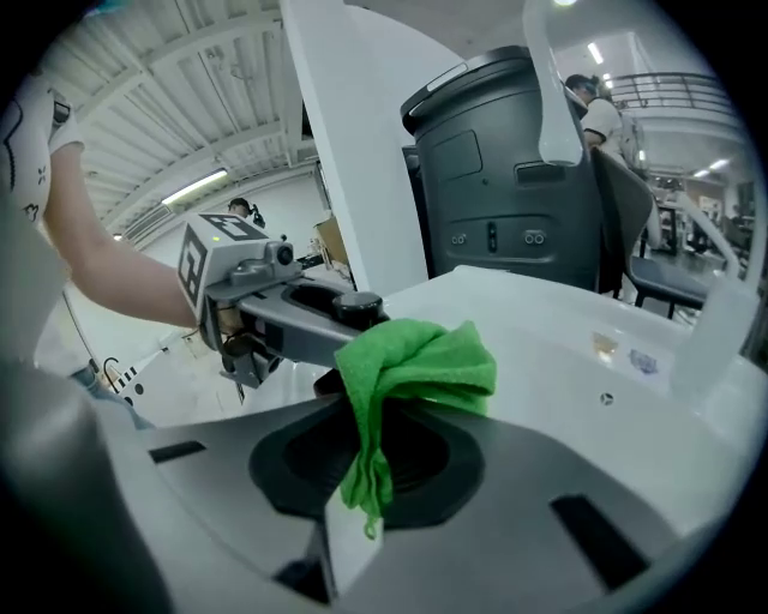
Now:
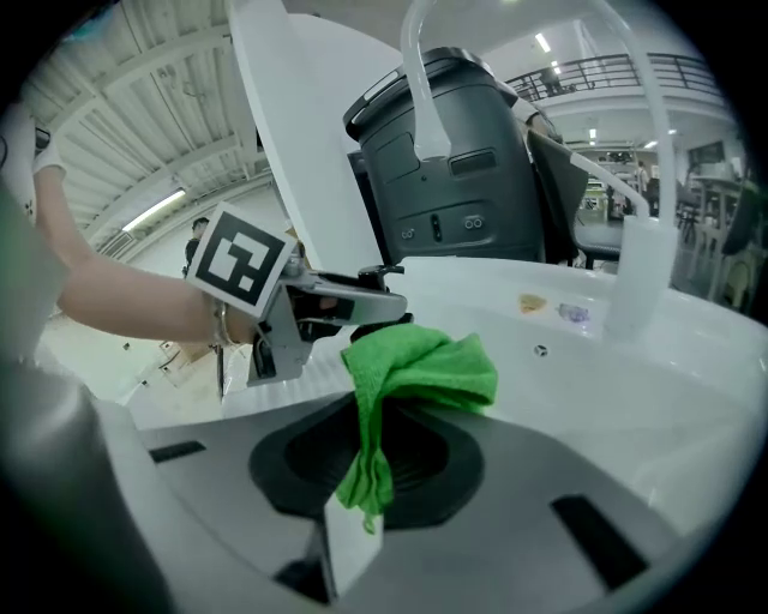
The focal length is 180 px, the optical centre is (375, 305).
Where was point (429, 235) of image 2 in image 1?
[482, 244]
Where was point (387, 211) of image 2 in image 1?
[437, 213]
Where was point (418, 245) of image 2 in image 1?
[468, 253]
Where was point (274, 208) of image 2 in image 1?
[314, 197]
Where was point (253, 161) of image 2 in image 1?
[296, 149]
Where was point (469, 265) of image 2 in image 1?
[536, 288]
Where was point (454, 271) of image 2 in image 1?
[518, 292]
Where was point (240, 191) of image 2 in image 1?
[282, 177]
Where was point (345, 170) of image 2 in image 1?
[397, 164]
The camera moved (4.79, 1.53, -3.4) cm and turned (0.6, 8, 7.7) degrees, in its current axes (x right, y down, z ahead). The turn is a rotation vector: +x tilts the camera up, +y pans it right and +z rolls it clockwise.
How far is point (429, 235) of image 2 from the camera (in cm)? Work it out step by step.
In image 1: (482, 244)
Lens distortion: too large to triangulate
Depth ≈ 56.6 cm
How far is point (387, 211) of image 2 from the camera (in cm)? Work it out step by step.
In image 1: (437, 213)
Lens distortion: too large to triangulate
Depth ≈ 63.7 cm
